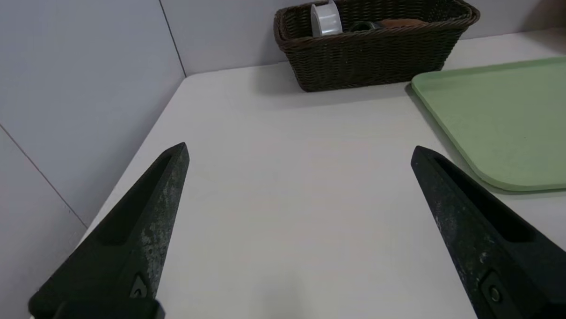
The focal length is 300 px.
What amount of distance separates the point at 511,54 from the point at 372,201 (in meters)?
0.437

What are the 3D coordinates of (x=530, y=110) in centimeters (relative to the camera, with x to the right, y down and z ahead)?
(31.9, -6.3, 39.1)

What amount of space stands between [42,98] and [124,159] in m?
0.155

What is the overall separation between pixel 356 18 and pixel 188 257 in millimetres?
520

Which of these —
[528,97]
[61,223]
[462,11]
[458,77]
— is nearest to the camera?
[61,223]

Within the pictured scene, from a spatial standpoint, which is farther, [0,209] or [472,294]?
[0,209]

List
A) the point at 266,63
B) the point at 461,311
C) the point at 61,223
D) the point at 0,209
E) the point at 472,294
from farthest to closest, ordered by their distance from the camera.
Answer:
the point at 266,63 > the point at 61,223 > the point at 0,209 > the point at 461,311 > the point at 472,294

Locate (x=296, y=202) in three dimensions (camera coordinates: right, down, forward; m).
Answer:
(0.015, 0.046, 0.324)

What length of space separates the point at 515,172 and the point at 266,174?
26.5 cm

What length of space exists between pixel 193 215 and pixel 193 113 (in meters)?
0.246

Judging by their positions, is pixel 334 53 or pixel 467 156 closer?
pixel 467 156

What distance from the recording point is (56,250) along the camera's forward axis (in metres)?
0.334

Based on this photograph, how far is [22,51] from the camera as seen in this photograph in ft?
1.011

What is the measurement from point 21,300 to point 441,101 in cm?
55.7

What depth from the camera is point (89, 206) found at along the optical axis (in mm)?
390

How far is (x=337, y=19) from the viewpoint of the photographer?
0.495 meters

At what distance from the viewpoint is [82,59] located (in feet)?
1.272

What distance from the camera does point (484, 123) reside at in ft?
1.251

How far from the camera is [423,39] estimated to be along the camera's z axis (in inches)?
17.28

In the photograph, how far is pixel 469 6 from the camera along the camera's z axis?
0.443 metres

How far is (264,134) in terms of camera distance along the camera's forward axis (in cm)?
43.7

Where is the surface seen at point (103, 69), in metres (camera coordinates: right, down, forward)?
(-0.258, -0.129, 0.427)

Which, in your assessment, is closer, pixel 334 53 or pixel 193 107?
pixel 334 53
